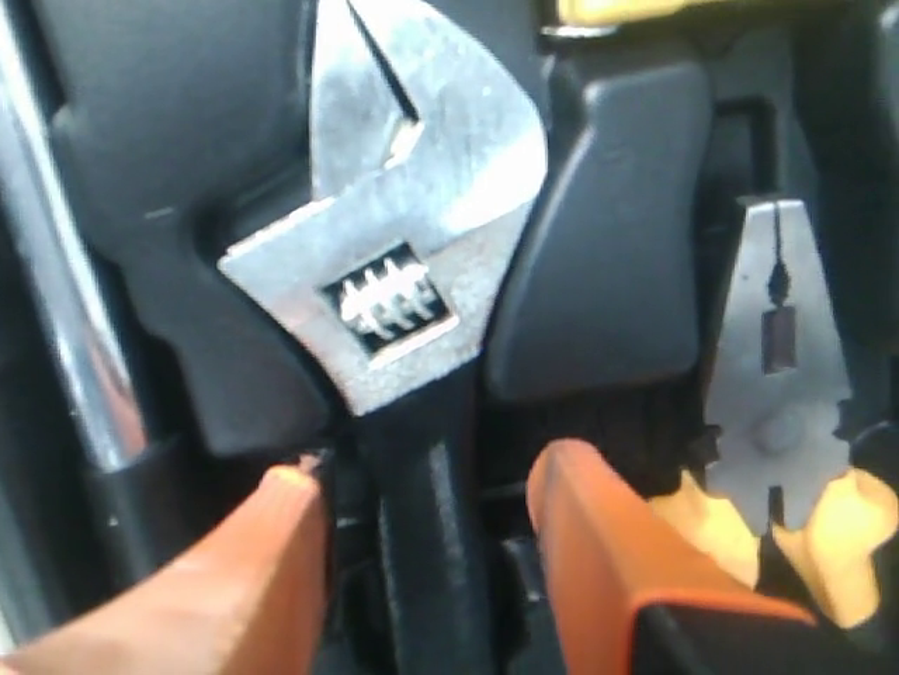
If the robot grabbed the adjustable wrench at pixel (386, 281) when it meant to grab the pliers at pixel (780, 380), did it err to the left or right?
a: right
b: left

b

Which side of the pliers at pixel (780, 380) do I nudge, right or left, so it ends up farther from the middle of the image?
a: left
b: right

a

